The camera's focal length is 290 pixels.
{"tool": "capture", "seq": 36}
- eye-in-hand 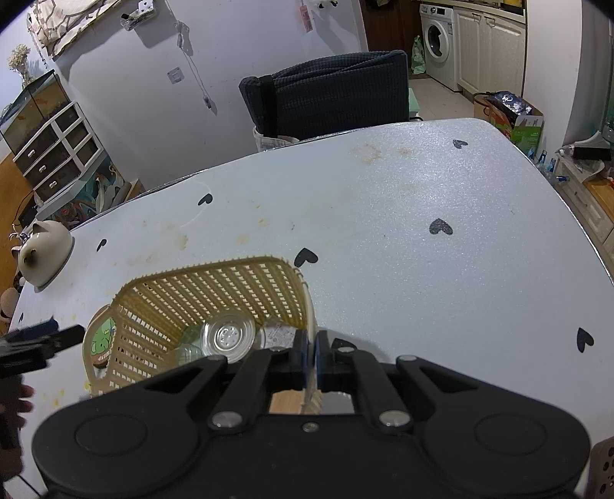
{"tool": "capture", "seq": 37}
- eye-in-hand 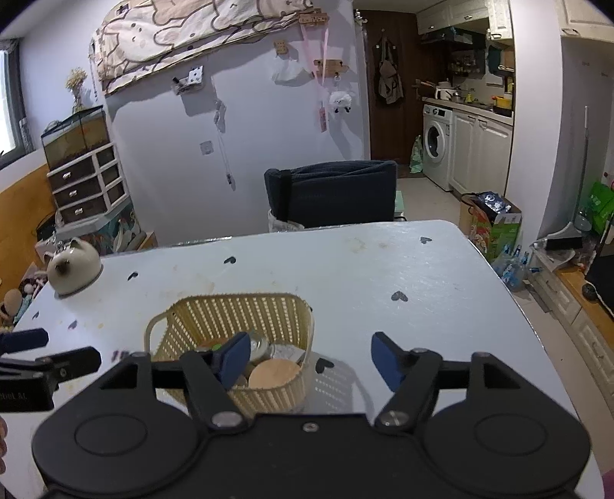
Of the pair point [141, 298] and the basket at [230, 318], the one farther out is point [141, 298].
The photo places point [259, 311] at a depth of 370 mm.
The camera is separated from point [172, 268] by 603 mm.
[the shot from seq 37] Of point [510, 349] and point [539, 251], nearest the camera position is point [510, 349].
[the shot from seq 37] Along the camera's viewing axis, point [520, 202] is 1425 mm out.
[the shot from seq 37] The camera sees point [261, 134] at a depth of 1081 mm.
